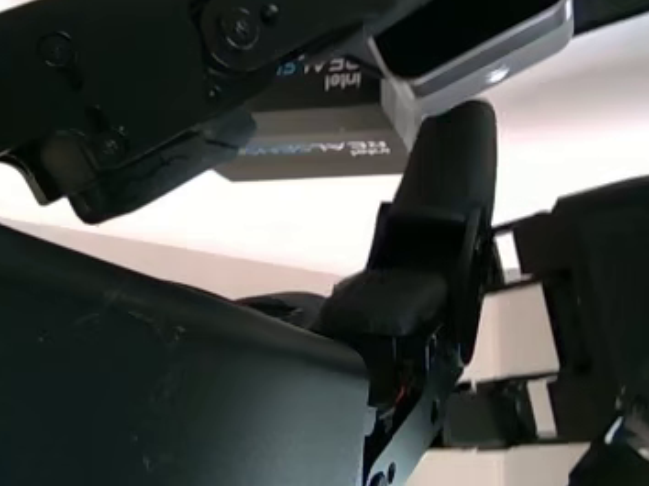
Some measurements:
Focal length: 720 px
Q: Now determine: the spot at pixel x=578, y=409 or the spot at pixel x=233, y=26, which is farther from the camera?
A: That's the spot at pixel x=578, y=409.
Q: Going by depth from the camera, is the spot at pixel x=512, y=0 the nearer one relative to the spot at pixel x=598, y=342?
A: yes
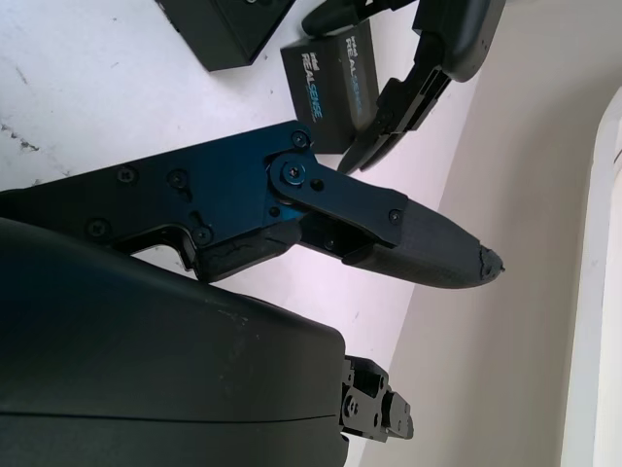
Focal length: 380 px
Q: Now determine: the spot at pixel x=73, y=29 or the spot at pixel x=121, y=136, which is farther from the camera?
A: That's the spot at pixel x=121, y=136.
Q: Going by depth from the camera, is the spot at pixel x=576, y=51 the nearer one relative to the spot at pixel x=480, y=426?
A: no
